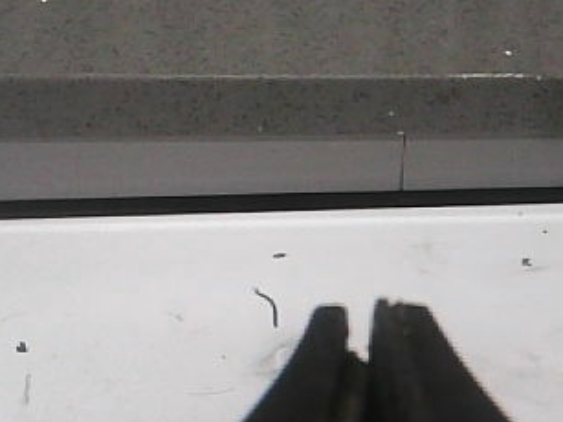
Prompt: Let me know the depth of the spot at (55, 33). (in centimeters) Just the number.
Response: 56

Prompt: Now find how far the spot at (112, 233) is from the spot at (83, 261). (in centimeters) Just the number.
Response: 3

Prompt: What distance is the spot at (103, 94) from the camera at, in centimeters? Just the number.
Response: 51

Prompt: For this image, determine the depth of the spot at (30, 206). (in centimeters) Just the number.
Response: 57

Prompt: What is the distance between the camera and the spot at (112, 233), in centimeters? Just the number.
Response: 55

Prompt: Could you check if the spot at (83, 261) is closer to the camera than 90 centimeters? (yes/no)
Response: yes

